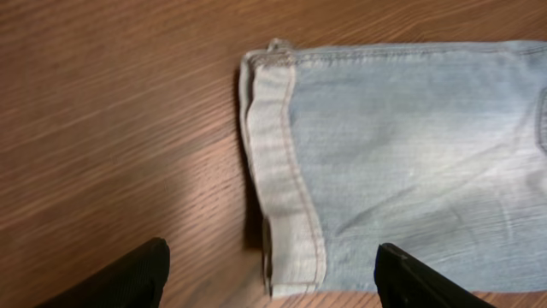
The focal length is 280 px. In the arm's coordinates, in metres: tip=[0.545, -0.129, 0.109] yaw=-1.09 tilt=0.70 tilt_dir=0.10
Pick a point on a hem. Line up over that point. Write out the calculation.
Hem: at (282, 171)
Going straight down, the gripper lands at: (225, 228)
Gap right in the image ≈ 0.041 m
Gap up in the image ≈ 0.043 m
Image right, in the arm's axes = (cos(yaw), sin(yaw)) = (cos(-1.09), sin(-1.09)) = (0.462, -0.887)
Image up, in the arm's axes = (-sin(yaw), cos(yaw)) = (0.887, 0.462)
Move = gap right · image right + gap up · image up = 0.041 · (0.462, -0.887) + 0.043 · (0.887, 0.462) = (0.057, -0.017) m
New position = tip + move = (0.545, -0.129) + (0.057, -0.017) = (0.602, -0.146) m
Length of the move = √(0.057² + (-0.017)²) = 0.059 m
Lined up to begin with (within 0.02 m)? 0.059 ≥ 0.02, so no
